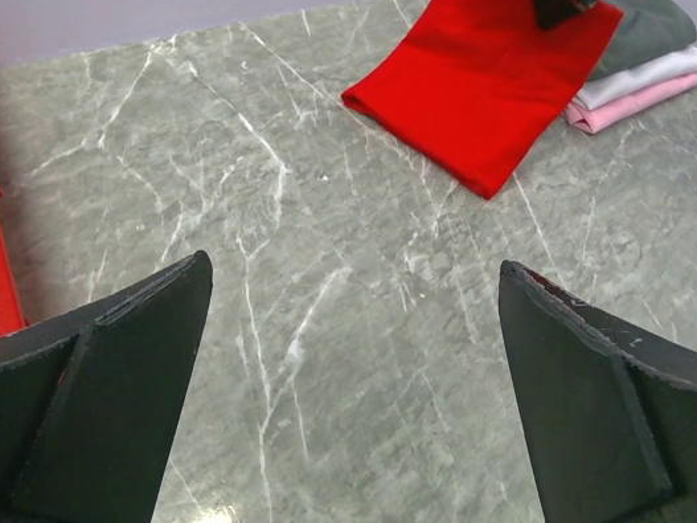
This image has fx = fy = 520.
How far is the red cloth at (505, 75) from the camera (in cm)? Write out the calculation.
Physical size: about 19.2 cm
Edges: (423, 13), (557, 114)
Apparent size = sqrt((557 - 423)^2 + (114 - 13)^2) = 168 px
Depth = focal length * physical size / apparent size = 520 * 19.2 / 168 = 59.4 cm
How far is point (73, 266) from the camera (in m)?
0.424
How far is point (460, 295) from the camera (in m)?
0.464
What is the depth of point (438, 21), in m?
0.589
